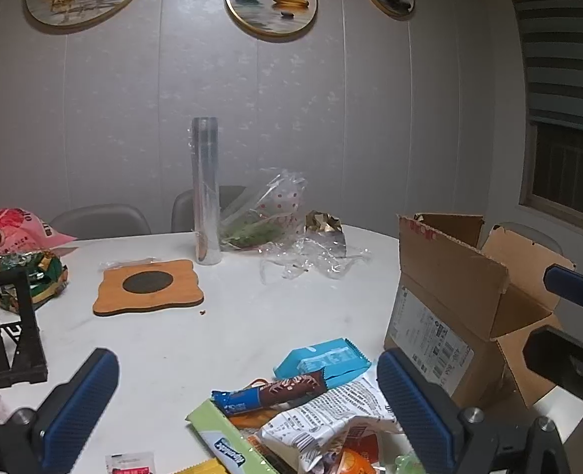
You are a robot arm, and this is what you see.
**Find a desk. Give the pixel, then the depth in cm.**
x=200, y=323, 41.0cm

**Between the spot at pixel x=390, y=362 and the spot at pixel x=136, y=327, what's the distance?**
38.9cm.

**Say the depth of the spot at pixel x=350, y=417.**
18.1cm.

